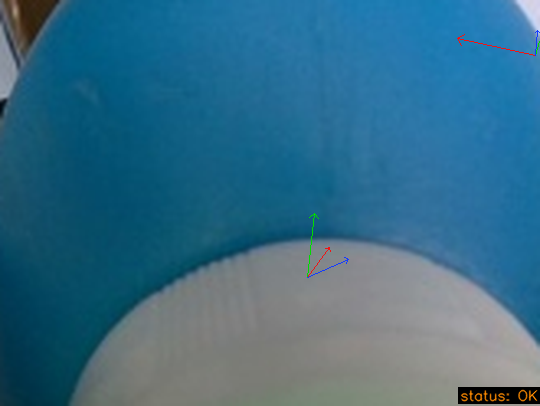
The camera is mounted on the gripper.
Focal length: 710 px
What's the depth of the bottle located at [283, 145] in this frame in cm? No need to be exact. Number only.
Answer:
8
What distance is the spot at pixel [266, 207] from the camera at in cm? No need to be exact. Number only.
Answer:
8
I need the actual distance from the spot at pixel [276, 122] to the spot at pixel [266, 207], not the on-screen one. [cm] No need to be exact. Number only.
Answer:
1
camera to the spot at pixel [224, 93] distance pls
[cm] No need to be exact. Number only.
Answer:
8
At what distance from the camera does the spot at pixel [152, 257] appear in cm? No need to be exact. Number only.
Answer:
7
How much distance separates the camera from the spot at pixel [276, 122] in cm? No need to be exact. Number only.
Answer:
8
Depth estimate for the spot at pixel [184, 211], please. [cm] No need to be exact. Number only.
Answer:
8
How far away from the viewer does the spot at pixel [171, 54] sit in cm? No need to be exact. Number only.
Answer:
8
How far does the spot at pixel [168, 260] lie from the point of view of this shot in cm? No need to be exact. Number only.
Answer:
7
